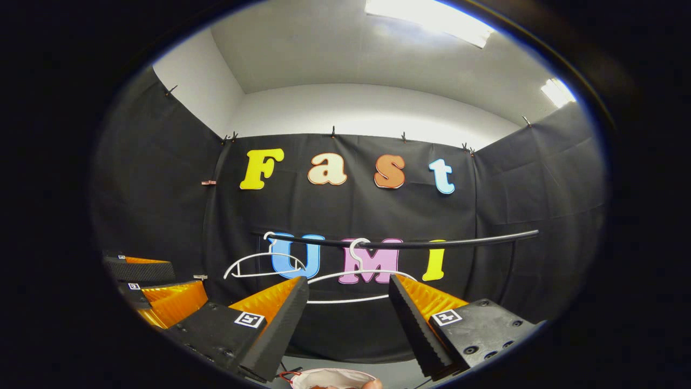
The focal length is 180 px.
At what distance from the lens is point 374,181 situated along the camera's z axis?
1.023 metres

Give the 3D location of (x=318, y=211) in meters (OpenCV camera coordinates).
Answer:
(-0.156, 0.081, 0.950)

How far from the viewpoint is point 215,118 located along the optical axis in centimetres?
128.0

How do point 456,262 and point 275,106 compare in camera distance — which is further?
point 275,106

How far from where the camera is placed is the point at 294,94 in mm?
1655

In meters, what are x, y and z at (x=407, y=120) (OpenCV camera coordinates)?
(0.657, -0.966, 1.618)

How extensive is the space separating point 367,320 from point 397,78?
270.7 cm

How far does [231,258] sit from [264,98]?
1.989 metres

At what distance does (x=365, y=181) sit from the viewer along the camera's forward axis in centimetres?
102.1

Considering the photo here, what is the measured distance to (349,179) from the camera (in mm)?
1019

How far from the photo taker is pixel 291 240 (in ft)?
1.739

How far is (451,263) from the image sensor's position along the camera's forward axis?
87.3 centimetres

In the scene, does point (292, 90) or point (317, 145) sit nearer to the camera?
point (317, 145)

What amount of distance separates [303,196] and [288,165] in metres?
0.255

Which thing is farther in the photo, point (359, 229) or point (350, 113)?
point (350, 113)

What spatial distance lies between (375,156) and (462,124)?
1.556m

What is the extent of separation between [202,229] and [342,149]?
3.712 ft

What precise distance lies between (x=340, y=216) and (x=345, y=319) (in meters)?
0.682

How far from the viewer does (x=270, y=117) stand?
1516 millimetres

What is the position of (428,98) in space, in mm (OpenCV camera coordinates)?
(1088, -1504, 1738)

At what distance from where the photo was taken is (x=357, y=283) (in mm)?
824
